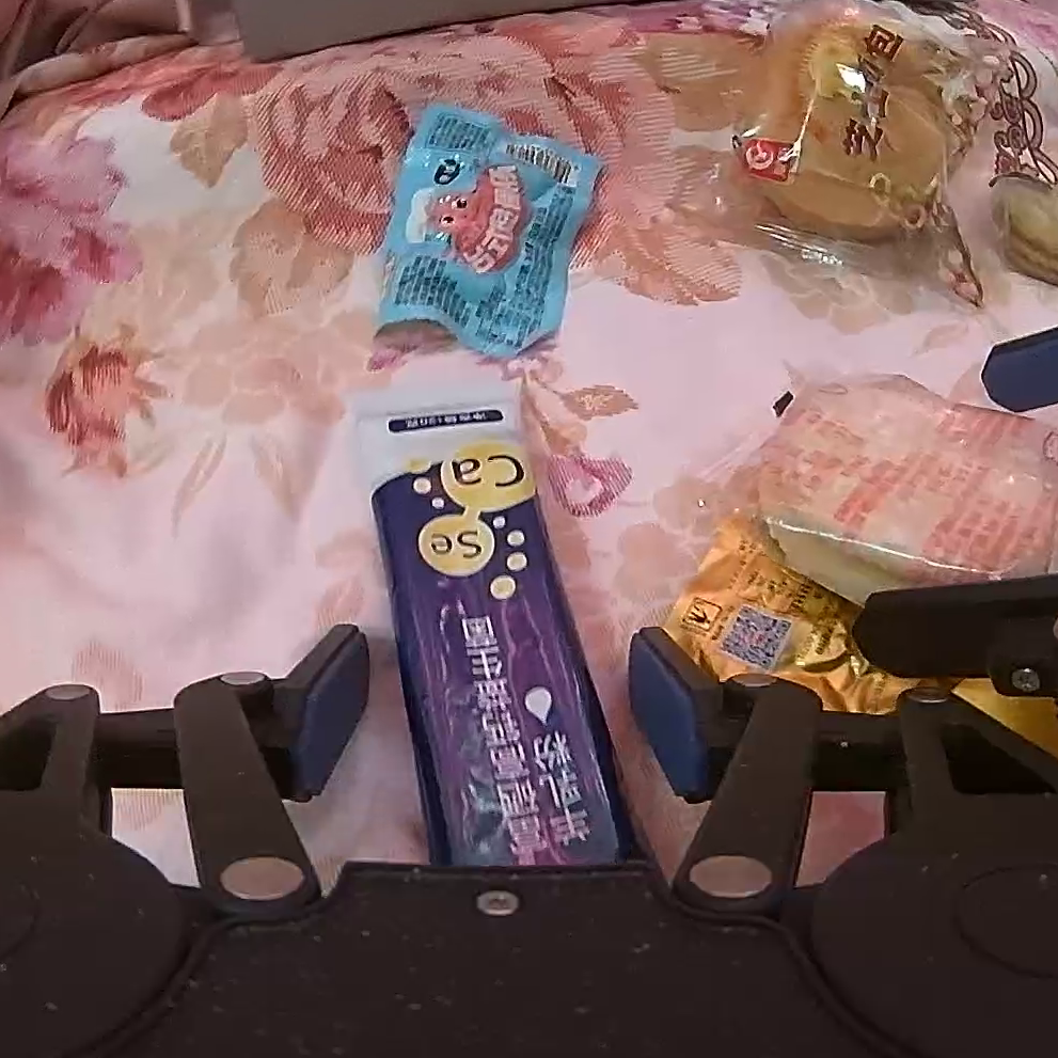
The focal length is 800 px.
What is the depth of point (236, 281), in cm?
24.4
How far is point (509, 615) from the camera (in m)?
0.144
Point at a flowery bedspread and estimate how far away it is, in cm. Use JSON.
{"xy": [84, 362], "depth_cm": 22.7}
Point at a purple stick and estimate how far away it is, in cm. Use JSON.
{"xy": [490, 629], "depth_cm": 14.2}
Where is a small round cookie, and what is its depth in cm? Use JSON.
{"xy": [1045, 234], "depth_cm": 23.0}
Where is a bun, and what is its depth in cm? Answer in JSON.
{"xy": [864, 138], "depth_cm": 21.9}
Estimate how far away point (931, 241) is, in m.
0.228
